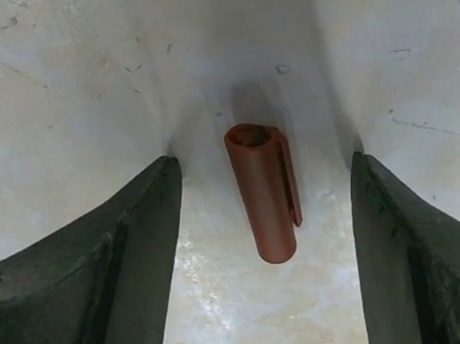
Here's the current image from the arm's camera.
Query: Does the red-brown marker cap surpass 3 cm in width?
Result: No.
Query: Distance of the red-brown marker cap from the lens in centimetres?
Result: 13.8 cm.
